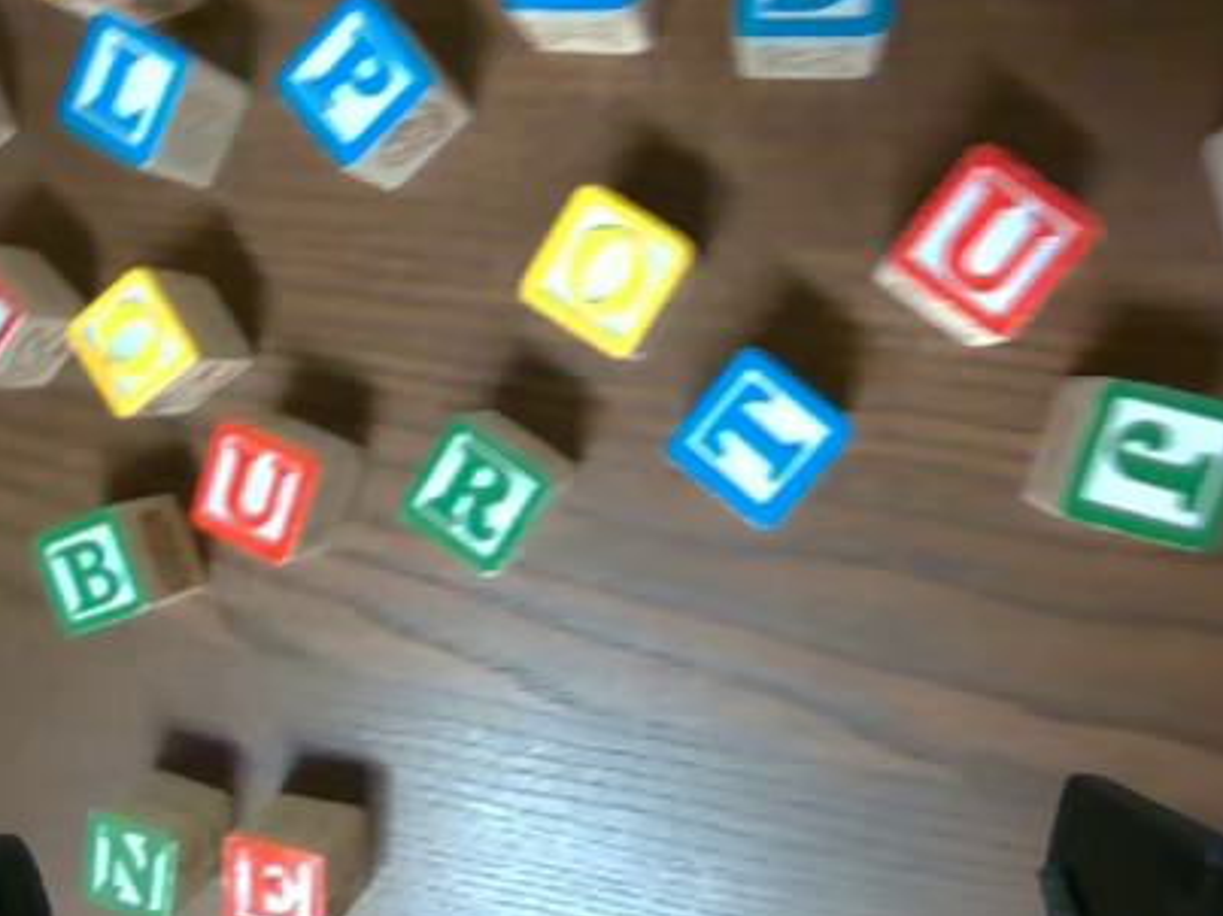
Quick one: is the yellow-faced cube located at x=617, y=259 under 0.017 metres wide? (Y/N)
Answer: N
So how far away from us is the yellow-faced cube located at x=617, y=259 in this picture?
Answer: Approx. 22.1 centimetres
